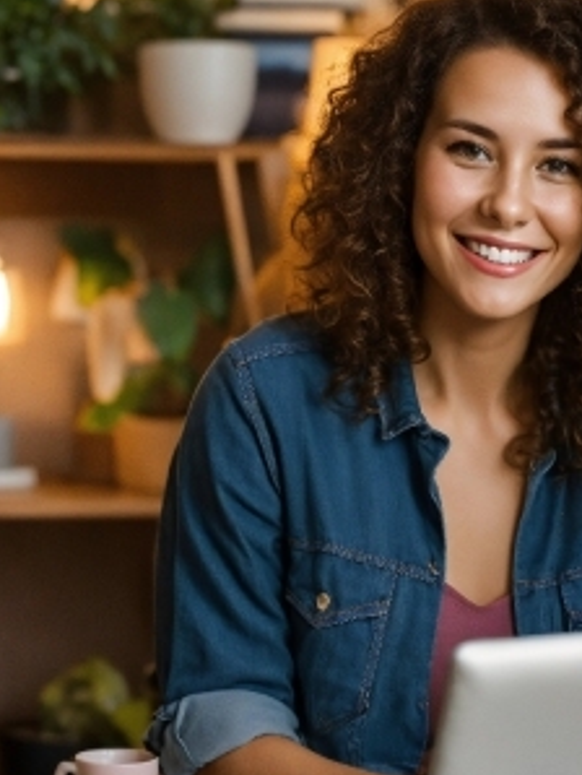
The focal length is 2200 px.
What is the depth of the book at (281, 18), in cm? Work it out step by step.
Opposite edges: (217, 19), (346, 21)
Physical size ≈ 19.3 cm
Size in pixels = √((346 − 217)² + (21 − 19)²) = 129 px
Distance from the camera = focal length × physical size ÷ size in pixels = 2200 × 19.3 ÷ 129 = 329.1 cm
